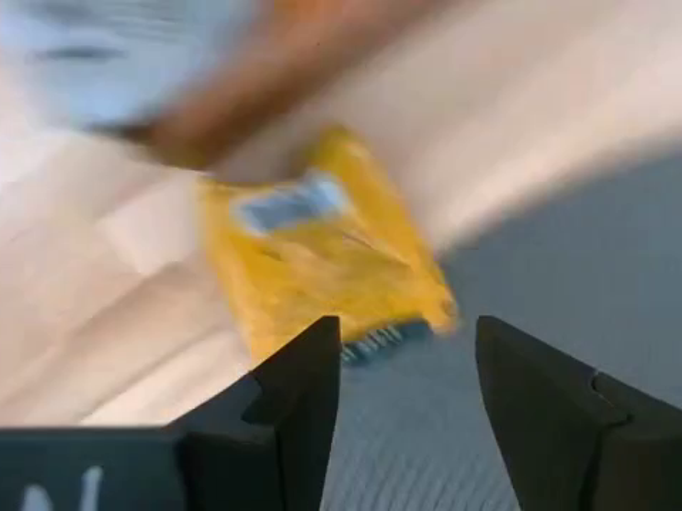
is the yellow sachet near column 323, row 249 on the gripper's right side nope
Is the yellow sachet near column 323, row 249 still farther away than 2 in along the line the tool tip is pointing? nope
